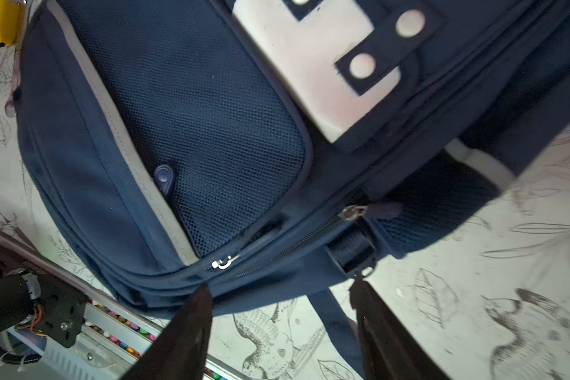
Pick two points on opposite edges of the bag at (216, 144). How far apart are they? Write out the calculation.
Actual size ≈ 36.0 cm
Endpoints: (19, 144), (546, 144)
Apparent size = 546 - 19 = 527 px
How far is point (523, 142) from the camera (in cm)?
14.1
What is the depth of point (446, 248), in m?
0.214
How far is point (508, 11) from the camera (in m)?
0.127
